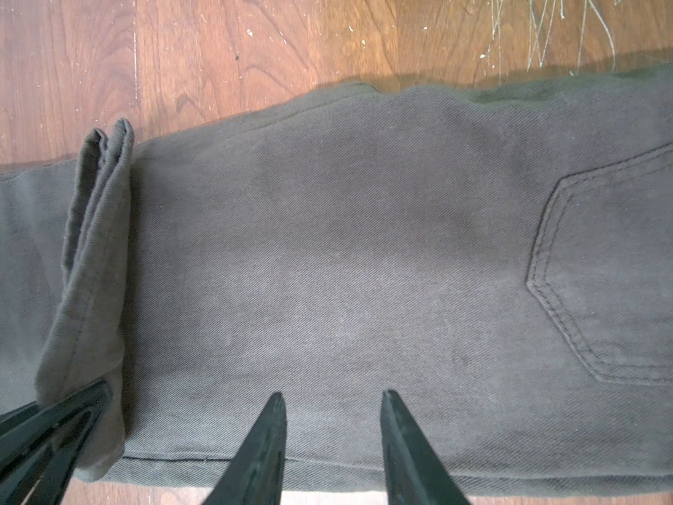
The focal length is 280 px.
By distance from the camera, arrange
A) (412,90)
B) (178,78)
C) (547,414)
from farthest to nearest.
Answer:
(178,78)
(412,90)
(547,414)

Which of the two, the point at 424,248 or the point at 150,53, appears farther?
the point at 150,53

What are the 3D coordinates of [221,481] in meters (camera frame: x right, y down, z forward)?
(-0.025, 0.047, 0.063)

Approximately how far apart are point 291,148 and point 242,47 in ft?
0.290

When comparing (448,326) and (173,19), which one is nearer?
(448,326)

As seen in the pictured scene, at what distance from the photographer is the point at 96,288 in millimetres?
194

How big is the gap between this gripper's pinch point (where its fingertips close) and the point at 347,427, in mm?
111

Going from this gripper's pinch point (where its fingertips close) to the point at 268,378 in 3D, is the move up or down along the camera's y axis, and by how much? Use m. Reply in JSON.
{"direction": "down", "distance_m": 0.032}

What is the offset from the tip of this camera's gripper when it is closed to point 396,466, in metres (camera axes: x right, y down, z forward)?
(0.014, 0.005, -0.017)

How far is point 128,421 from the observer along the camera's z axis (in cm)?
22.3

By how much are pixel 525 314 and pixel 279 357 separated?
15.7cm

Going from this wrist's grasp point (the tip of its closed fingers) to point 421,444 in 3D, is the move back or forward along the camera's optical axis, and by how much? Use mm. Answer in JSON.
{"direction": "back", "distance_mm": 25}

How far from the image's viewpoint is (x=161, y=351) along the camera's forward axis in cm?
21.6

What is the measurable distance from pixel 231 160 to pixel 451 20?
0.591 ft

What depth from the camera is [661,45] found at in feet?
0.548

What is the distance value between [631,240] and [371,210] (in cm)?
14.1

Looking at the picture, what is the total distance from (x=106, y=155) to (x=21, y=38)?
0.162 metres

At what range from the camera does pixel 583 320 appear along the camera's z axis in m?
0.157

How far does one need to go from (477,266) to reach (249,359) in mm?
163

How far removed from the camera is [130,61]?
239mm

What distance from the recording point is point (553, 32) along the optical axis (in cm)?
17.9

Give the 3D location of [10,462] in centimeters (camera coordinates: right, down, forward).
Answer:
(-16.4, 9.8, 14.5)

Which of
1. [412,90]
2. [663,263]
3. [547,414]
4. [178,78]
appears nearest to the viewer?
[663,263]

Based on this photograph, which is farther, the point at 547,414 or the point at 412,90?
the point at 412,90

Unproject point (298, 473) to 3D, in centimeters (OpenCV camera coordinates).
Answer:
(-2.7, 14.3, 19.8)

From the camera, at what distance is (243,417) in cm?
20.4

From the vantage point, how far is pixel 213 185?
0.710ft
